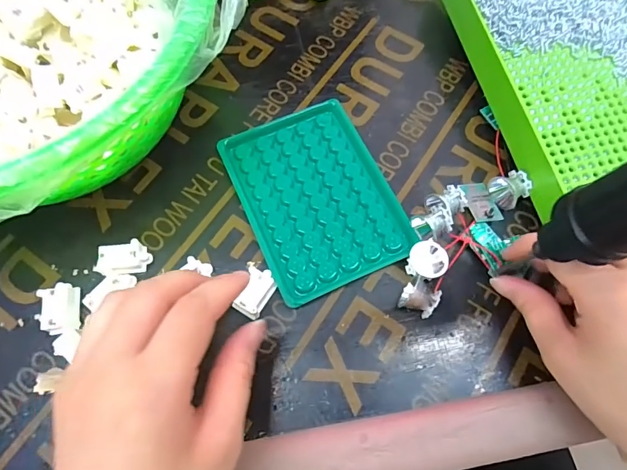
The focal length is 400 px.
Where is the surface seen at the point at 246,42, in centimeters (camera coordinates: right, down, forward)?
(-5.4, -15.4, 32.3)

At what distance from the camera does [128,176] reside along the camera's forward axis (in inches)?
11.02

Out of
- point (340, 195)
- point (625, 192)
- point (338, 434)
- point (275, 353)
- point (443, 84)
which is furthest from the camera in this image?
point (443, 84)

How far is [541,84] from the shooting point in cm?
29.2

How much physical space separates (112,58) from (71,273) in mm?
134

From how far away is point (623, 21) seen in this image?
11.86 inches

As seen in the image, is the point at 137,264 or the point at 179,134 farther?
the point at 179,134

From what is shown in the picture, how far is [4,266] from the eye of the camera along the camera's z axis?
25.7cm

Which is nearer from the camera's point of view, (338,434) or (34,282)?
(338,434)

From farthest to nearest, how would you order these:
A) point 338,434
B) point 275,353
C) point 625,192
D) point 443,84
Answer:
point 443,84, point 275,353, point 338,434, point 625,192

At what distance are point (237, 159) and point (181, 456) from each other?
188 mm

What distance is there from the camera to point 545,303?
0.722ft

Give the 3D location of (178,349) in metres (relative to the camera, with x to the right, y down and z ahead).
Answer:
(-0.052, 0.044, 0.154)

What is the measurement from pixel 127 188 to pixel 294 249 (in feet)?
0.41

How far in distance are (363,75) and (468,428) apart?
9.86 inches

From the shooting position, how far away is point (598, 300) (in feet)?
0.61

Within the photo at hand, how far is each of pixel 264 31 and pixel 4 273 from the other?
0.26 meters

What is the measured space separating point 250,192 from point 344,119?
87 millimetres

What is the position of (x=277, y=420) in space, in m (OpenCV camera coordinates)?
(-0.020, 0.105, 0.227)

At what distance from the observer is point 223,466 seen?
162mm

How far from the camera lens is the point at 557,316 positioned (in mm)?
214

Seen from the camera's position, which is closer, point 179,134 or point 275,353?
point 275,353

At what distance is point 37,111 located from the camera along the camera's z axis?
0.815 feet
